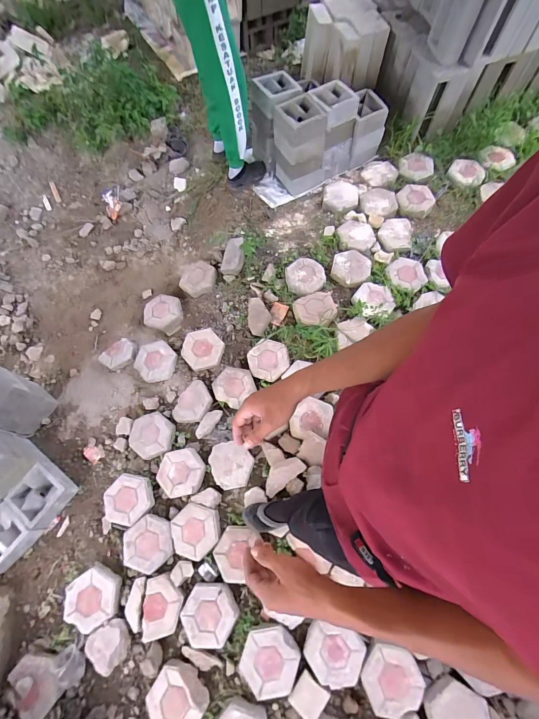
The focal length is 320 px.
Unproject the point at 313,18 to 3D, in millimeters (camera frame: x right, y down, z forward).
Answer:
(253, -1957, 1837)

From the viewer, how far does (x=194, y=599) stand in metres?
1.26

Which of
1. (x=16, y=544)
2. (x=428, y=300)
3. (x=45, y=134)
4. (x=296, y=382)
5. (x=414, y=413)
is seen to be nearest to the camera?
(x=414, y=413)

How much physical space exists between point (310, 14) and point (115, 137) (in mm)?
1280

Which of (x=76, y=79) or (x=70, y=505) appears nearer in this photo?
(x=70, y=505)

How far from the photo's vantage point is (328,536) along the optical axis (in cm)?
59.5

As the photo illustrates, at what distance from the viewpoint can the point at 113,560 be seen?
1374mm

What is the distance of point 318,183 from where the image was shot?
1.99 meters

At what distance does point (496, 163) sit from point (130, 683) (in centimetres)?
327.0

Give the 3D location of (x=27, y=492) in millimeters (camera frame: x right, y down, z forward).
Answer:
(-1083, 594, 1430)

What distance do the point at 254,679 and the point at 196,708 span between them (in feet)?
0.74

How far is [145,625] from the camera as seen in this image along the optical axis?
1232mm

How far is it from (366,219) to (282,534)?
66.67 inches

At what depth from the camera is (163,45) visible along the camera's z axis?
205.1 cm

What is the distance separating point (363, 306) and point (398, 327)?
114.4 centimetres

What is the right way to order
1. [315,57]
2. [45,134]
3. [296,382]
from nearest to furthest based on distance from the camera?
[296,382], [45,134], [315,57]

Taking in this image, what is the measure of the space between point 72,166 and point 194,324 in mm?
1401

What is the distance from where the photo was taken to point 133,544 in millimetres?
1342

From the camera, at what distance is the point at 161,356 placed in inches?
62.89

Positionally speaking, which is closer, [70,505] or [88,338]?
[70,505]

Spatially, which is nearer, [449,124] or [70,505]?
[70,505]

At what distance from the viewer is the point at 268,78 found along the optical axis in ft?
5.52

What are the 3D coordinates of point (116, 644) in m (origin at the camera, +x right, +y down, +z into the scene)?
(-0.582, 1.080, 1.212)
